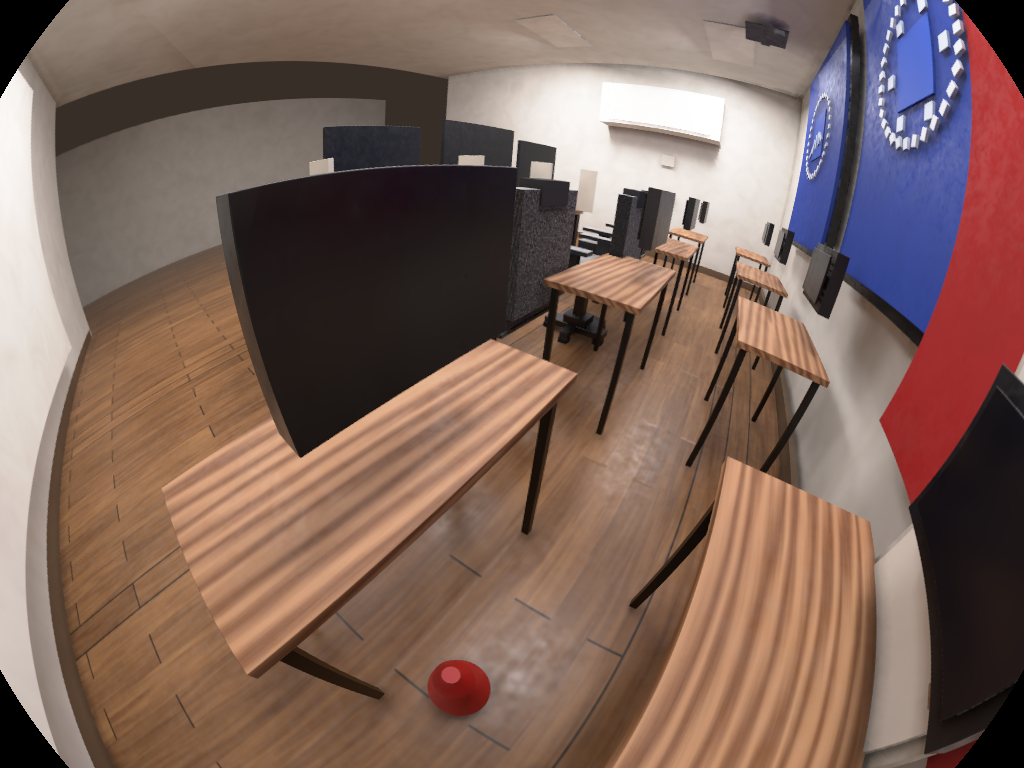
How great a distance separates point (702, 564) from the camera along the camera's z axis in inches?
17.92

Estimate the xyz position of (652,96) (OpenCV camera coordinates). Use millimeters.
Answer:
(2078, -4253, 3715)

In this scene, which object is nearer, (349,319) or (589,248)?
(349,319)

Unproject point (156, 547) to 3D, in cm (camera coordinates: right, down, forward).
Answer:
(-154.7, 71.1, 85.1)

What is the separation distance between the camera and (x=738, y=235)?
4.383 m

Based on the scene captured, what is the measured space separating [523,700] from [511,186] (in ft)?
4.098

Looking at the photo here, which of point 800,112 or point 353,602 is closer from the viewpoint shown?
point 353,602

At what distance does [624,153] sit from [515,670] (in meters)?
6.391

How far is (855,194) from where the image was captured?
100.6 cm

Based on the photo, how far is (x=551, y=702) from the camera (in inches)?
29.02

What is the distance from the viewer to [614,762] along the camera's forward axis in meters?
0.224

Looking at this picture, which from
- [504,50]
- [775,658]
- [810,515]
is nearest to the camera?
[775,658]

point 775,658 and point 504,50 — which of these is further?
point 504,50

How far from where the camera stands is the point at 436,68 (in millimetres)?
4903

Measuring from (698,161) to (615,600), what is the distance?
5.822 meters

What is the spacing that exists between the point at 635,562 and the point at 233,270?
1.399 m

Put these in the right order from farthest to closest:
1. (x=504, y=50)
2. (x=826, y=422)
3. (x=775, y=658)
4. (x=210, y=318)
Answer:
(x=504, y=50) > (x=210, y=318) > (x=826, y=422) > (x=775, y=658)

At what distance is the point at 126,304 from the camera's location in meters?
3.101

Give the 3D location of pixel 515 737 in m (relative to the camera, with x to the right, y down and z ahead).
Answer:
(0.010, 0.996, 0.640)

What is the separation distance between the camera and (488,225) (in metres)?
0.463

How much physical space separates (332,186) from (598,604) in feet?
4.230

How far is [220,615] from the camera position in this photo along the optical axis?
0.300 metres

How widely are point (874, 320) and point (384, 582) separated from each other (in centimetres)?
229.6
